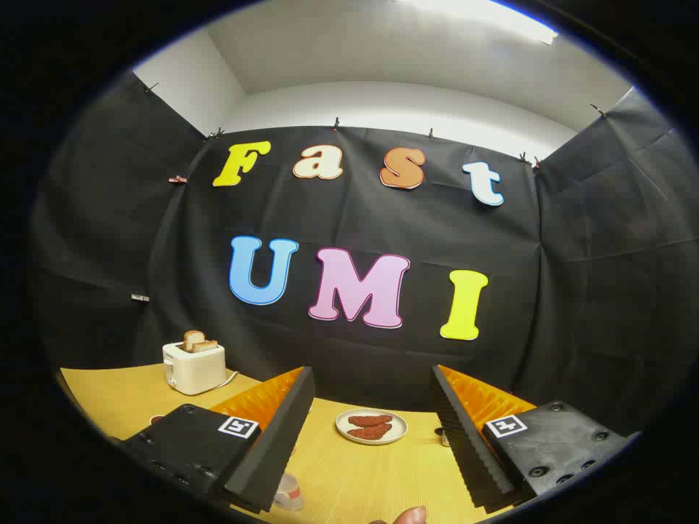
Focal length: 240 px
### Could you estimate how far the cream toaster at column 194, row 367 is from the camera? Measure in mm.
529

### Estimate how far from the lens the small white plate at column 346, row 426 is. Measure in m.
0.493

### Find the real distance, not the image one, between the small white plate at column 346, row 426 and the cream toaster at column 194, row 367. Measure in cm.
47.6

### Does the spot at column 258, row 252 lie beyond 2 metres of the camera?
no

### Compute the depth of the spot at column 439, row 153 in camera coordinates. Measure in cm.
95.1

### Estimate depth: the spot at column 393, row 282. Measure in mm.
830

